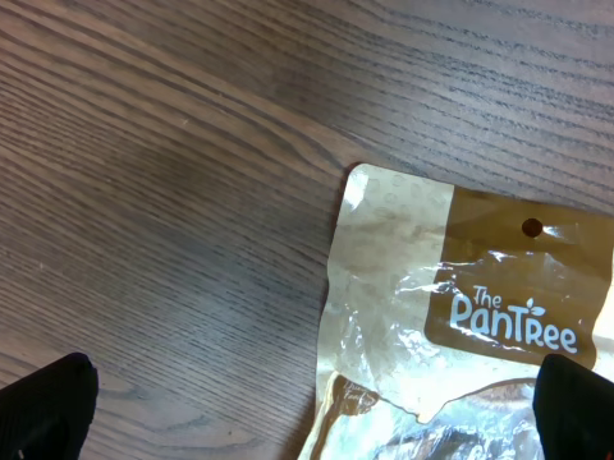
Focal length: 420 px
Depth to the spot at pixel (x=407, y=437), please. [cm] Number only.
Answer:
21
What distance is the spot at pixel (x=545, y=293) from the camera at, in cm? Number only.
Answer:
17
Report the depth value at the spot at pixel (x=187, y=403). [cm] Number only.
Answer:
22
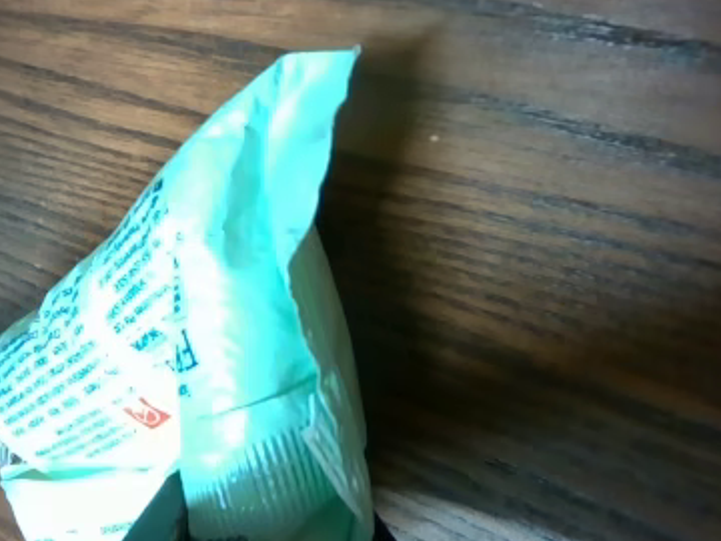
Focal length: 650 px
Depth to the spot at pixel (x=257, y=129), please. [cm] Number only.
Answer:
7
What distance is the spot at pixel (x=655, y=329) from the camera at, in cm? Number only.
Answer:
8
Report the depth value at the spot at pixel (x=85, y=487). [cm] Number only.
Answer:
10
